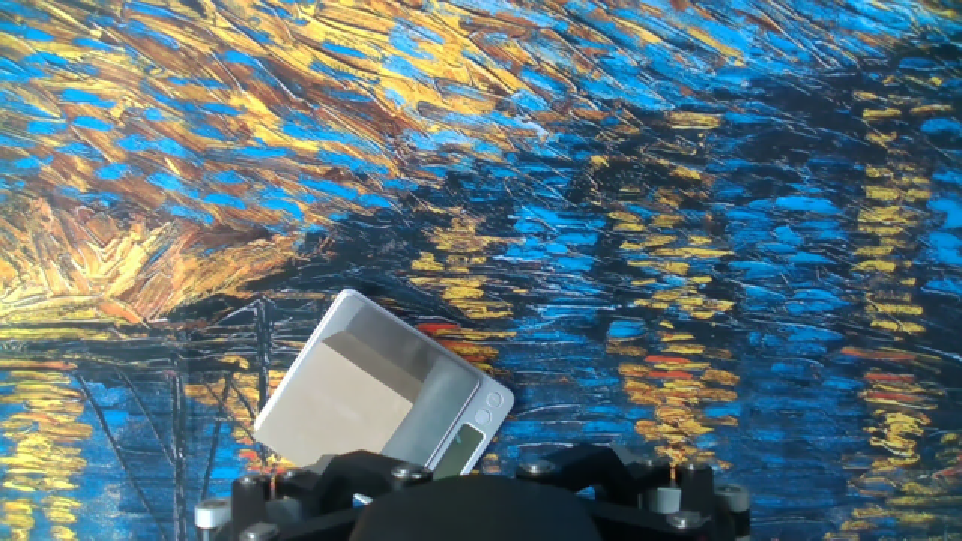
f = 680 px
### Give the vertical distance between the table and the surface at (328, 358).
0.076 m

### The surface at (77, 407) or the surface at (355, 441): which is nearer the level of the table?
the surface at (77, 407)

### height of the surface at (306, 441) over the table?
0.075 m

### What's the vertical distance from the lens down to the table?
0.424 m

